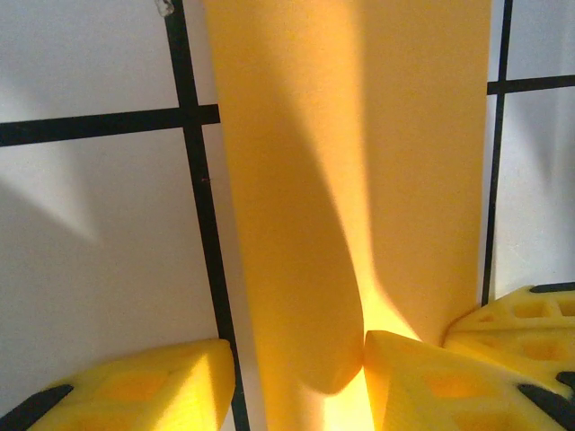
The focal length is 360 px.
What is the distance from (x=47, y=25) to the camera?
0.060m

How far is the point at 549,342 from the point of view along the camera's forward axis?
10.6cm

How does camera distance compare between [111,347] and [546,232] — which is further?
[546,232]

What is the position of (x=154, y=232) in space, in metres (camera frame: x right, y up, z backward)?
(-0.028, -0.003, -0.076)

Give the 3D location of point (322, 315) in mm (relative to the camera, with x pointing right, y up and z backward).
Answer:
(10, -27, -98)

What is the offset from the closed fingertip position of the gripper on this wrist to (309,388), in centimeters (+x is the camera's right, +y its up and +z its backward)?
(0.5, -1.5, -0.8)

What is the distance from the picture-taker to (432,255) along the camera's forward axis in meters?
0.116

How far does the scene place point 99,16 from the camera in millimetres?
63

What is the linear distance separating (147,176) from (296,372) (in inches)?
2.60

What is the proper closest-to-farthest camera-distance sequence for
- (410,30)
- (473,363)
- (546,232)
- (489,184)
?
1. (473,363)
2. (410,30)
3. (489,184)
4. (546,232)

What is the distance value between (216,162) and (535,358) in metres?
0.110

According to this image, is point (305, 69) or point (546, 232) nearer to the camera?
point (305, 69)

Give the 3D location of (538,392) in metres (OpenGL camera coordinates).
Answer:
(0.044, -0.031, -0.062)

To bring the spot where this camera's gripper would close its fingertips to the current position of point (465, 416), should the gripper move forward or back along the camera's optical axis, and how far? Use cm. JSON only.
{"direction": "back", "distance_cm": 3.5}

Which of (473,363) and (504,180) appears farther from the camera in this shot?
(504,180)

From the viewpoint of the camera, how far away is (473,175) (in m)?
0.117

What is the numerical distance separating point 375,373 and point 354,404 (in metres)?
0.034

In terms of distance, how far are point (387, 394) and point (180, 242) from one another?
56mm

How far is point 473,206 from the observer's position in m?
0.119

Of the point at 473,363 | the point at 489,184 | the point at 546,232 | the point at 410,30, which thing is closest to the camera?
the point at 473,363

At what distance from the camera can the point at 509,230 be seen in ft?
0.435

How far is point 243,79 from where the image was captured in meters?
0.076

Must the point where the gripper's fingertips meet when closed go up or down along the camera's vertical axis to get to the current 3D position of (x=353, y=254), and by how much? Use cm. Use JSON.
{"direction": "up", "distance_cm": 2.4}

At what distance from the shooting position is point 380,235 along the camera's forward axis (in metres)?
0.103

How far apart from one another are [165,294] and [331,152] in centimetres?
5.2

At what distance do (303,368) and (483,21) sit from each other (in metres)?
0.113

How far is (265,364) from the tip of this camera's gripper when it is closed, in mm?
10
